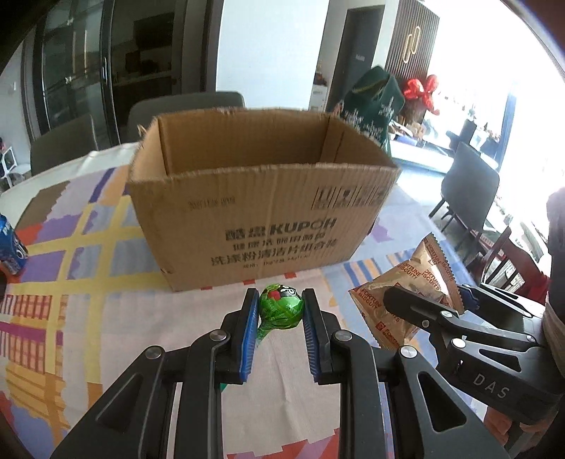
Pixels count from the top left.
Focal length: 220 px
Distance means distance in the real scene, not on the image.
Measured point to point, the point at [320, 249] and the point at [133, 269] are 233 millimetres apart.
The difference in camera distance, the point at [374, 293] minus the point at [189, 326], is -63 millimetres.
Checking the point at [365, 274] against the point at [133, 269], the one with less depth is the point at [133, 269].
